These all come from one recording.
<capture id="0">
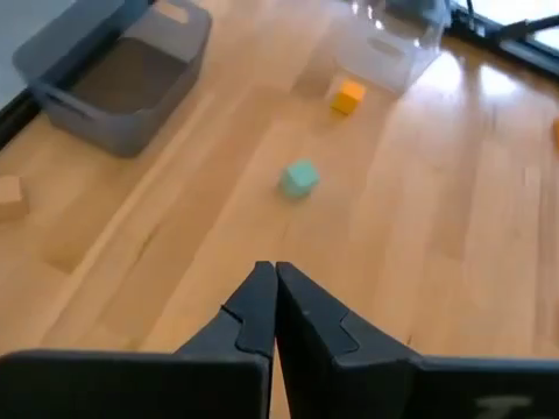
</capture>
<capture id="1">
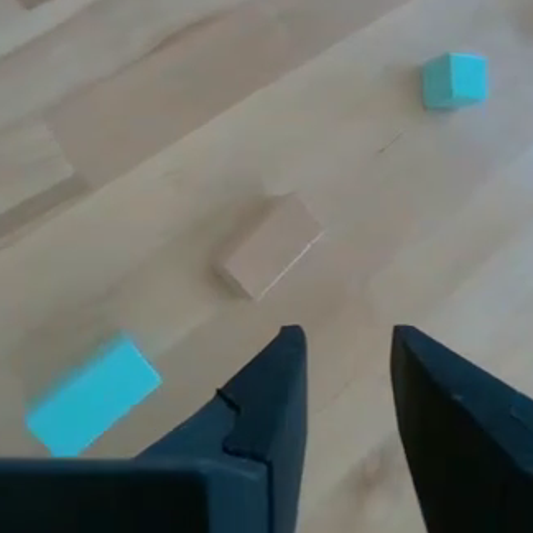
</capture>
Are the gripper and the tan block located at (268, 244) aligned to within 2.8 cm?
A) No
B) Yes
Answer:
A) No
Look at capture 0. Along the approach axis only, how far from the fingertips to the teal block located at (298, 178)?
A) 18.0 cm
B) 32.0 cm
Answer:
B) 32.0 cm
